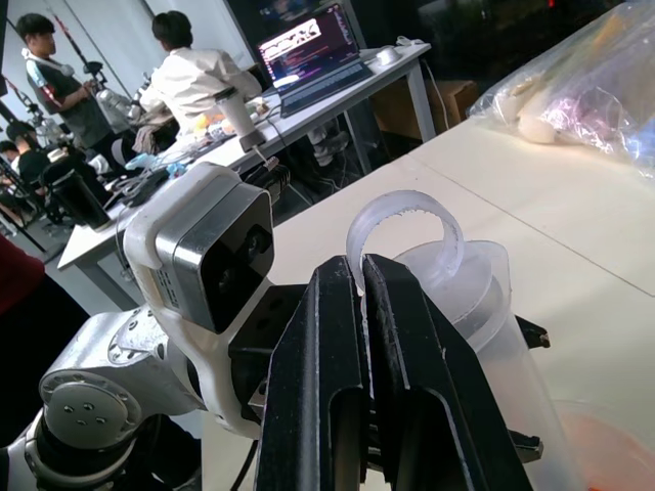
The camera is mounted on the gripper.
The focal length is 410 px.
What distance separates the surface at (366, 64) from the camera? 1.421 m
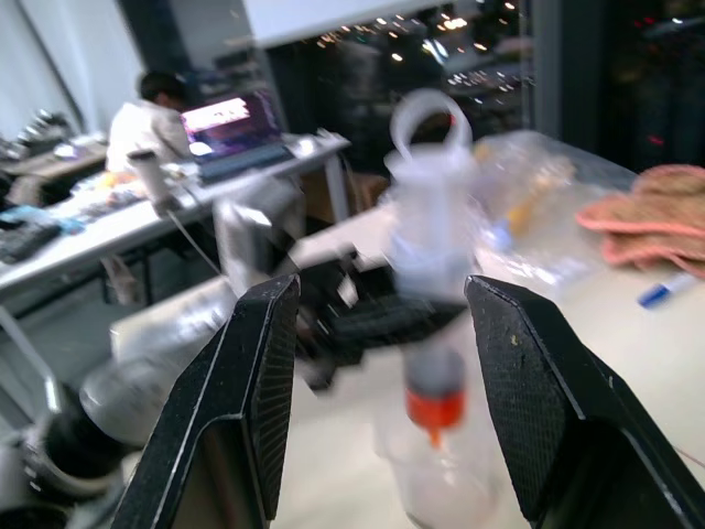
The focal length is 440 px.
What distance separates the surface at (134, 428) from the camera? 0.270 m
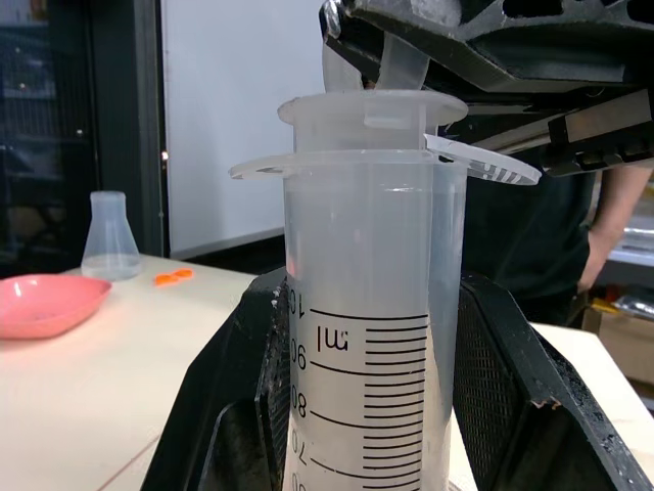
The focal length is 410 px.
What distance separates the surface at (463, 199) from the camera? 0.082 m
